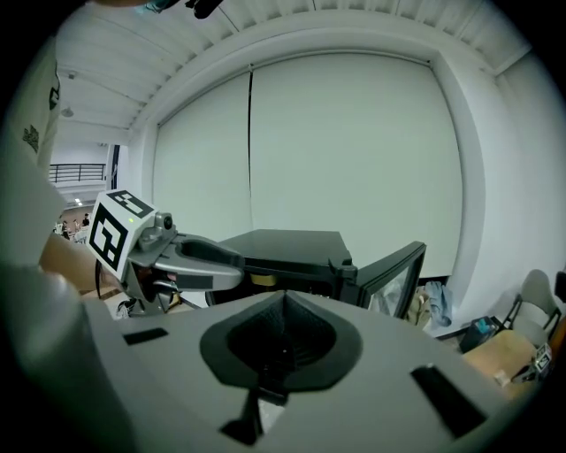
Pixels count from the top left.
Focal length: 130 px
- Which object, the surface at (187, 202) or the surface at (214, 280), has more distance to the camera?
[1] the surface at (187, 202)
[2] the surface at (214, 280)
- [1] the surface at (187, 202)
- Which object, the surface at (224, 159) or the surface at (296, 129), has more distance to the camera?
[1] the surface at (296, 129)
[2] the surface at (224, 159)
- [2] the surface at (224, 159)
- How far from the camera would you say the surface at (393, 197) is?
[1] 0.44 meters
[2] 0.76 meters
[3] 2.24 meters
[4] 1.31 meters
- [2] 0.76 meters
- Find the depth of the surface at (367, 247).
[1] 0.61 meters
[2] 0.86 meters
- [2] 0.86 meters
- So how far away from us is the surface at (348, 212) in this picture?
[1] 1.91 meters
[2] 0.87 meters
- [2] 0.87 meters
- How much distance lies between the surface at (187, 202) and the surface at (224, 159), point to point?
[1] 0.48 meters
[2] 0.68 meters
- [2] 0.68 meters
